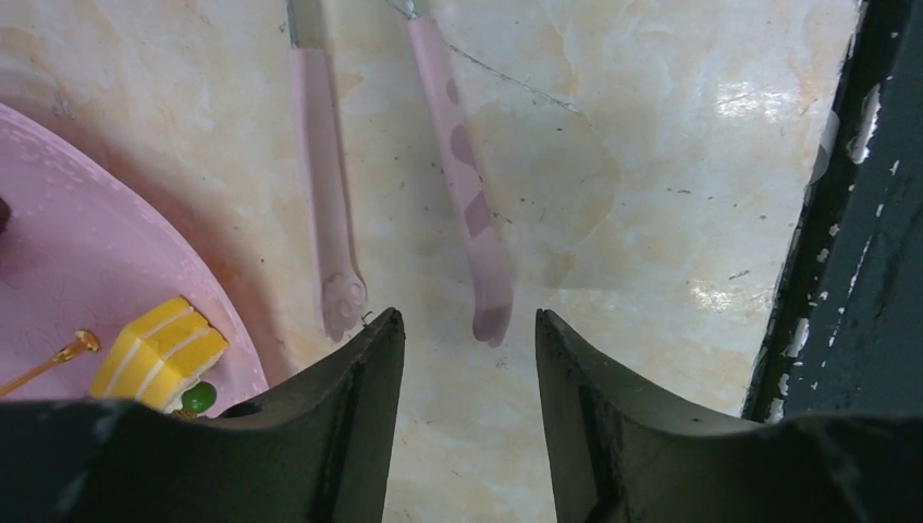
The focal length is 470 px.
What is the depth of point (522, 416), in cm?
19.2
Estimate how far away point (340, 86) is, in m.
0.15
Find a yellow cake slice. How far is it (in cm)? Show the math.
Location: (168, 348)
Endpoints: (121, 332), (187, 389)
Size in the image = √((187 - 121)² + (389 - 332)²) = 87 px
True size ≈ 3.5 cm
Depth = focal length × true size / size in the image = 470 × 3.5 / 87 = 18.9 cm
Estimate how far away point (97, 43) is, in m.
0.17
